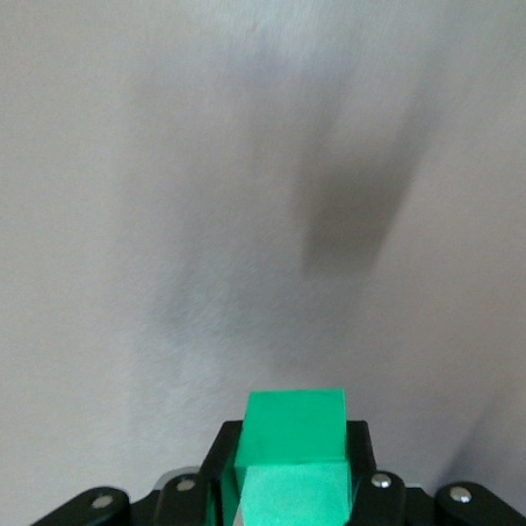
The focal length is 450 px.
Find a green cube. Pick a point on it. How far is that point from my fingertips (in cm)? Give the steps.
Where the fingertips would meet: pixel (295, 444), depth ~ 16.4 cm
Green cube: pixel (293, 466), depth ~ 13.3 cm
Forward = object depth - fingertip depth = 13.3 - 16.4 = -3.1 cm
Right of the fingertips ~ 0.1 cm
Down from the fingertips ~ -0.4 cm
Total distance = sqrt(forward**2 + right**2 + down**2) = sqrt((-3.1)**2 + 0.1**2 + (-0.4)**2) = 3.1 cm
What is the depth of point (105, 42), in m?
0.178
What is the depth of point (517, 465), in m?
0.304
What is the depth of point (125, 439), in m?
0.269
